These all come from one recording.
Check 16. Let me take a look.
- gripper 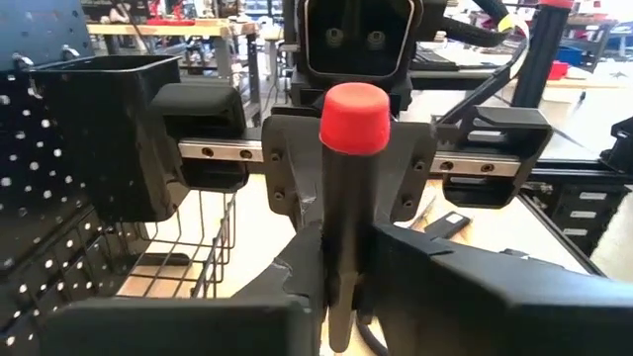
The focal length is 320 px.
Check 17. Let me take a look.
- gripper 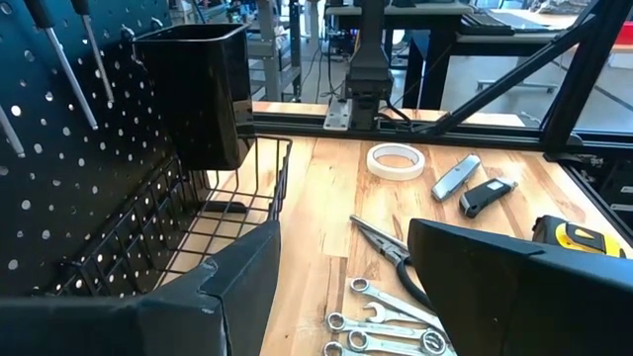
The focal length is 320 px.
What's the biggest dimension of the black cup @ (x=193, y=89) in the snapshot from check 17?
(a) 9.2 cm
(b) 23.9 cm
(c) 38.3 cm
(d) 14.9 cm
(d) 14.9 cm

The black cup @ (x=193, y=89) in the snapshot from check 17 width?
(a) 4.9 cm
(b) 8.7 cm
(b) 8.7 cm

